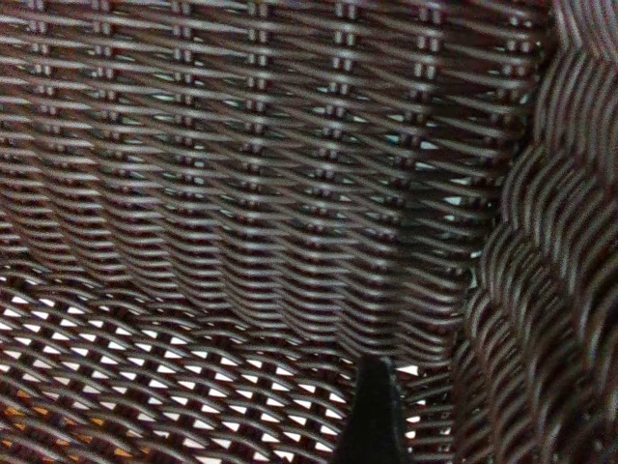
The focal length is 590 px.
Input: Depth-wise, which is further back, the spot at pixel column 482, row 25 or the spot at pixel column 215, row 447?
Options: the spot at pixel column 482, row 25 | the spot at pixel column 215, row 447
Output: the spot at pixel column 215, row 447
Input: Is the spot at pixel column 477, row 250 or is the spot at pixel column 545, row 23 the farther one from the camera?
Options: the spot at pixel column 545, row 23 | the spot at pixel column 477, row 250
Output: the spot at pixel column 477, row 250
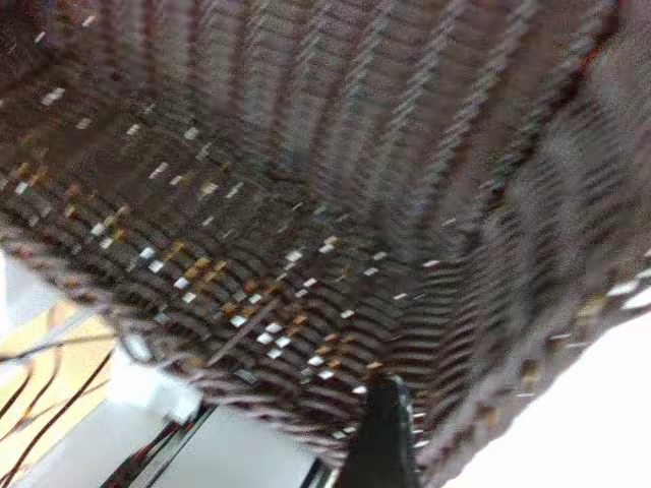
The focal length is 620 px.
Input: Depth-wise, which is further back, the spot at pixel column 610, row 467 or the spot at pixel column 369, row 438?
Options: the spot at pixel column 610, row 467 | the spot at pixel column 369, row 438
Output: the spot at pixel column 610, row 467
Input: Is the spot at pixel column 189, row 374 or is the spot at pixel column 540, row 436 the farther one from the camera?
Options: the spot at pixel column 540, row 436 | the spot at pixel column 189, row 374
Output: the spot at pixel column 540, row 436
